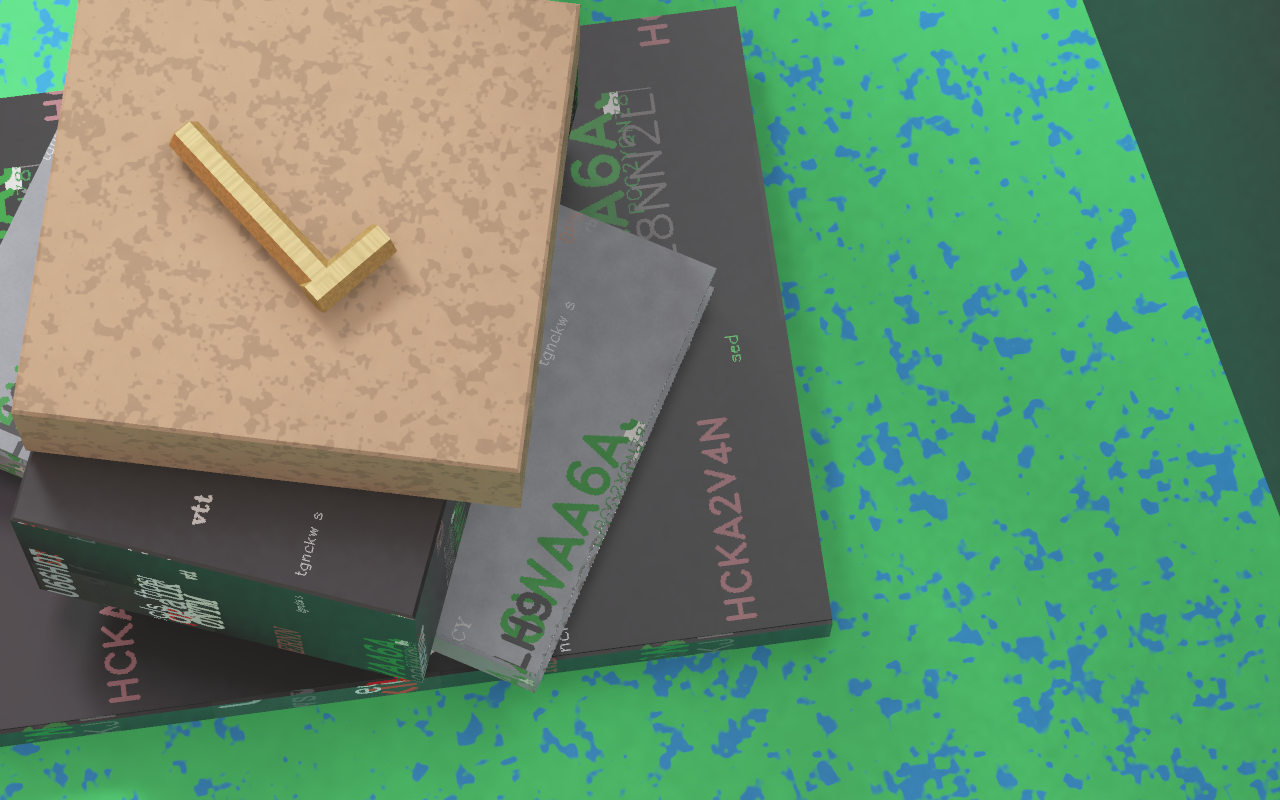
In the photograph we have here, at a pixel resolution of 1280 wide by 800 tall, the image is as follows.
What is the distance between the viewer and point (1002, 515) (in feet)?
3.902

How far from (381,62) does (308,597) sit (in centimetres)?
12.8

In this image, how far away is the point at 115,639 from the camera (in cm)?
116.0

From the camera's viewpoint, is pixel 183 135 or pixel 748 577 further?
pixel 748 577

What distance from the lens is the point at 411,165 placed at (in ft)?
3.524

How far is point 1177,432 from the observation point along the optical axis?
1.197 meters

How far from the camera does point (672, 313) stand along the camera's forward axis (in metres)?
1.170

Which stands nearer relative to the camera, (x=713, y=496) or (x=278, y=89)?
(x=278, y=89)

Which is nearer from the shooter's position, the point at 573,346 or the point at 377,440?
the point at 377,440

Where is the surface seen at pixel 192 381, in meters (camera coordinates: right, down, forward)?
(-0.104, -0.004, 1.058)

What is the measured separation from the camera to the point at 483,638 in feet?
3.754

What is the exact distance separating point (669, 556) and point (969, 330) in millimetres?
105

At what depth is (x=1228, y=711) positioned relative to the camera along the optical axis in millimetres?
1176

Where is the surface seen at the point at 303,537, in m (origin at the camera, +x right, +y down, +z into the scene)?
(-0.080, 0.033, 1.081)

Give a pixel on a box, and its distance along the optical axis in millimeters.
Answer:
(339, 156), 1074 millimeters

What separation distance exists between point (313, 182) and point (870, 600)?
0.668 feet

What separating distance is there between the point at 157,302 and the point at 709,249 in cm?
18.5

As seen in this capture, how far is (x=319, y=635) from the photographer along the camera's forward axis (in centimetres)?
111.7
